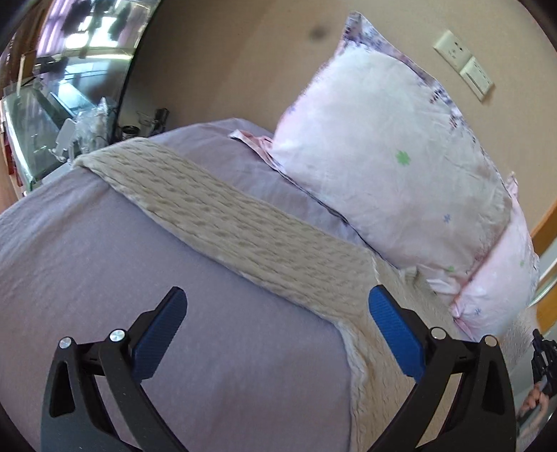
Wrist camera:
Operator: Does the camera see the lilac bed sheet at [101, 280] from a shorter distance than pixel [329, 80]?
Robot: yes
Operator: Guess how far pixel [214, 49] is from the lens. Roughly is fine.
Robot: about 42 centimeters
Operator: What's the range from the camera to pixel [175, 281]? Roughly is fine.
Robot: about 15 centimeters
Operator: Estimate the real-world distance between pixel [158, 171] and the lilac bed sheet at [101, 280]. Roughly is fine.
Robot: about 13 centimeters
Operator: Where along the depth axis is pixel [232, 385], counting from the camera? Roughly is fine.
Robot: about 12 centimeters
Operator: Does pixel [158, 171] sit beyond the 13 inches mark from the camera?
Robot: no
